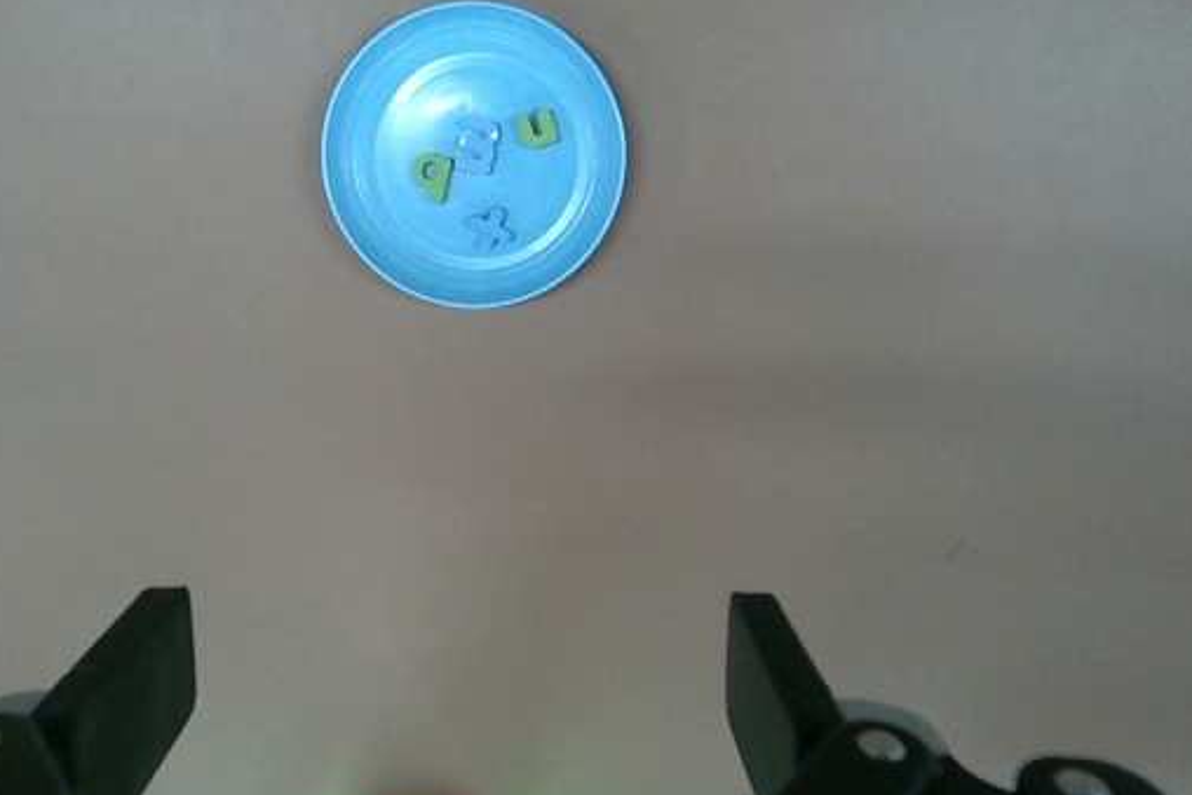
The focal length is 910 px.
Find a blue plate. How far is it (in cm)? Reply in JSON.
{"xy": [475, 151], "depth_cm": 61.2}
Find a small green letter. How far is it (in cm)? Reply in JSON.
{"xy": [432, 167], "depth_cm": 61.3}
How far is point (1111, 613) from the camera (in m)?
0.673
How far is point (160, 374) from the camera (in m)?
0.653
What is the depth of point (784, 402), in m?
0.646
